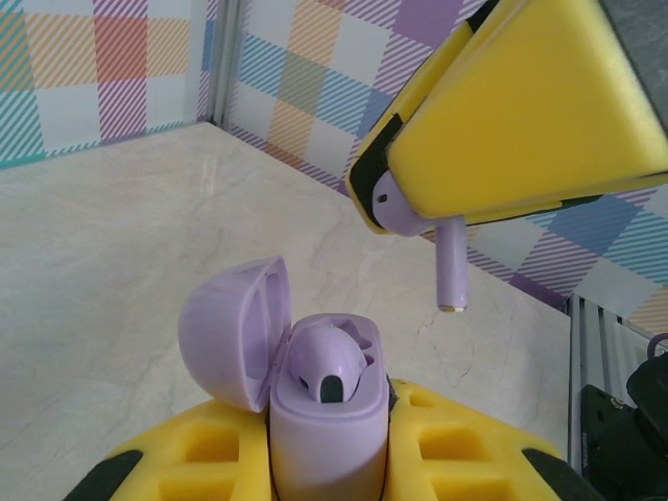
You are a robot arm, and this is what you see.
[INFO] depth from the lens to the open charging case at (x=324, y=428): 5.9 cm
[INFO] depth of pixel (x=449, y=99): 6.7 cm
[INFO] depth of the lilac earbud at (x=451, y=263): 8.4 cm
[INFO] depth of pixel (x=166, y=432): 6.4 cm
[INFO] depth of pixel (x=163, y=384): 34.1 cm
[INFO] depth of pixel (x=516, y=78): 6.3 cm
